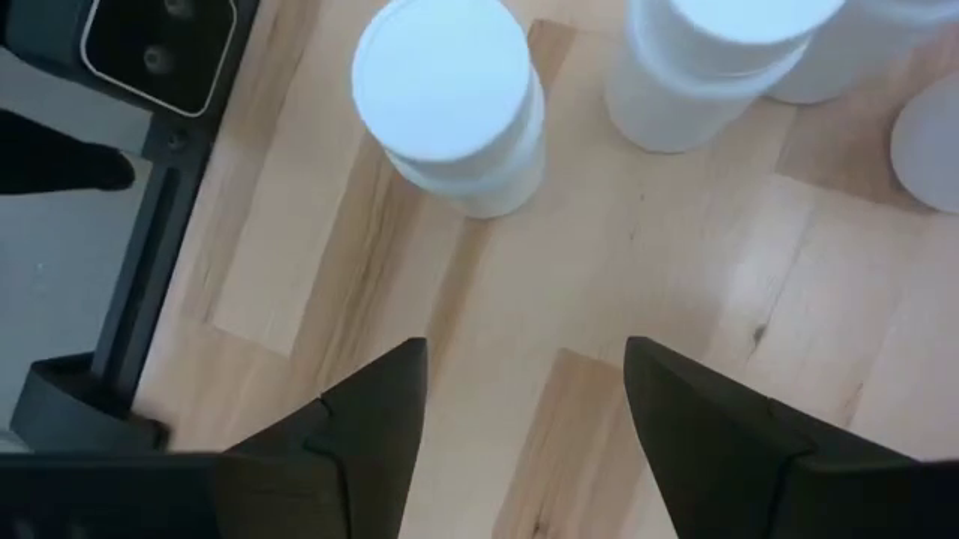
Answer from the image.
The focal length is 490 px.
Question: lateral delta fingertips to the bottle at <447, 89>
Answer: 0.017 m left.

